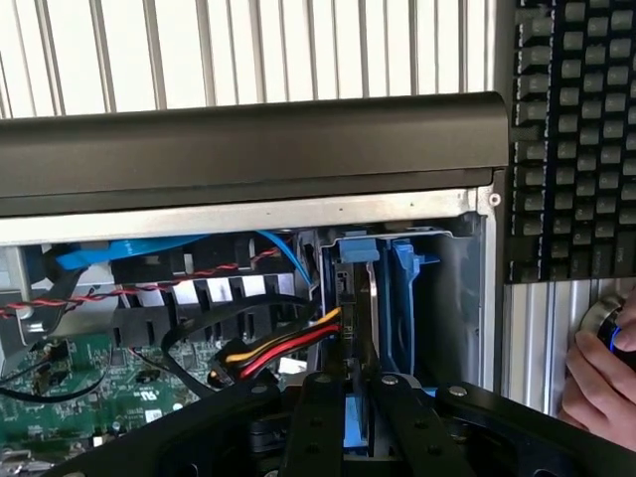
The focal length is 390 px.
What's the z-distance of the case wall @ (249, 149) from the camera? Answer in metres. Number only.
0.148
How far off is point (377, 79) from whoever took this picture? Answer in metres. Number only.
0.316
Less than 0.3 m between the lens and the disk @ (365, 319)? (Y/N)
Y
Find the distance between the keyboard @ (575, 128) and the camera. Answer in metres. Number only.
0.289
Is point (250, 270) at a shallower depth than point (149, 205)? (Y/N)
N
